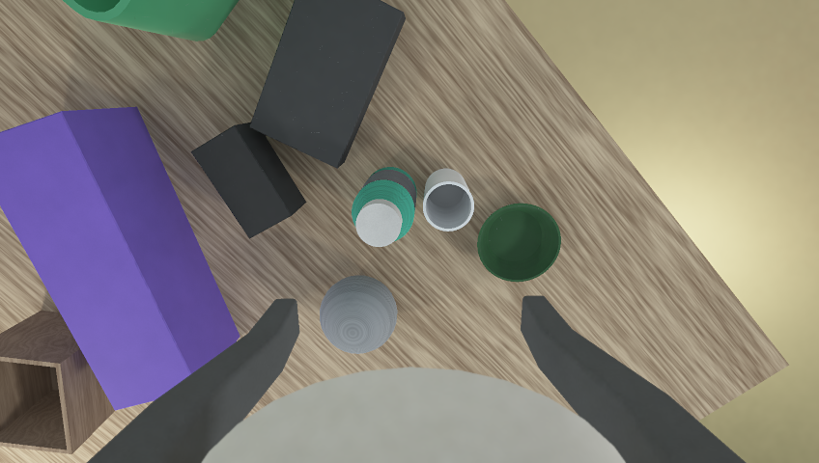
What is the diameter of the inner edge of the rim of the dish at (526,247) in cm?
7
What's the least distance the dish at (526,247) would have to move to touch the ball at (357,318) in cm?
8
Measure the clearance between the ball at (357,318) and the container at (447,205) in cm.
8
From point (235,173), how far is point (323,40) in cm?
12
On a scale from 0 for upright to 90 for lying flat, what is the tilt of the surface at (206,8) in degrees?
0
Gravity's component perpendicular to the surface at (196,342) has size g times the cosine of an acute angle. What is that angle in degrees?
90
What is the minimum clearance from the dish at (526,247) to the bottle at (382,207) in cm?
6
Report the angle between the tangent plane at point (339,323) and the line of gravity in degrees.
67
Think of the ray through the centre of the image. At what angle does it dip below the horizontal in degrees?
73
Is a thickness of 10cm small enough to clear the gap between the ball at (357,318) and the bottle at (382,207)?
no
